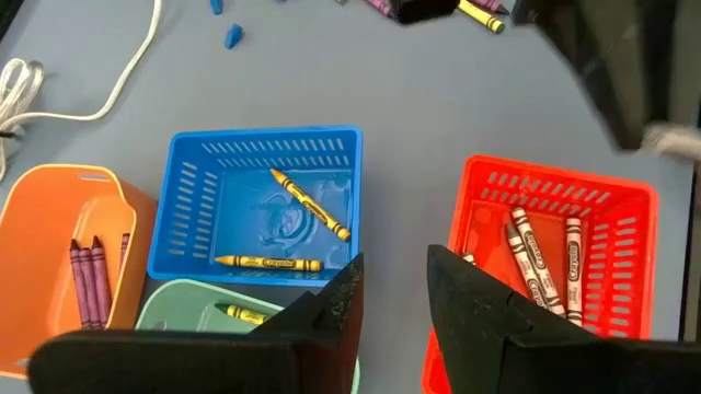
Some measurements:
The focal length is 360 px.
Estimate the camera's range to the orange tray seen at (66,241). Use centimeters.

About 32.2 centimeters.

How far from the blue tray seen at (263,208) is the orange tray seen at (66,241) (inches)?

I get 7.4 inches.

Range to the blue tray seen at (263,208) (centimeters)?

It's 30.8 centimeters away.

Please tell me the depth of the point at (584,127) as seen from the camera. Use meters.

Somewhere near 0.286 meters.

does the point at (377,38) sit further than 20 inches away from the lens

No

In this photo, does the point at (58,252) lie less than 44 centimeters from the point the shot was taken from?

Yes

